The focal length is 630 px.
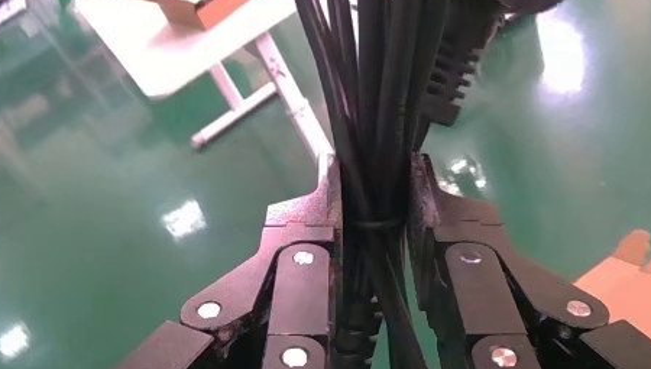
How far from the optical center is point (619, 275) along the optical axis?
0.571m

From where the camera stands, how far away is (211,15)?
1283 mm

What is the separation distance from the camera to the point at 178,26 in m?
1.375

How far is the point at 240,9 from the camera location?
129.8 centimetres

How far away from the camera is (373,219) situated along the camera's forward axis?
156 mm

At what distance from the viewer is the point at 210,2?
4.189 feet
